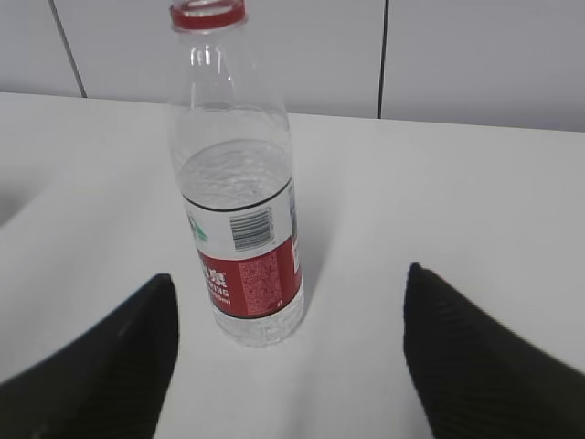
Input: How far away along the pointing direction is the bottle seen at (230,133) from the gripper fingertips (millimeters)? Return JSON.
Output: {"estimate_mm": 105}
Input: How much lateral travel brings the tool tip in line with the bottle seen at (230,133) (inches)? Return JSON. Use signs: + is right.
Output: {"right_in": -1.0}
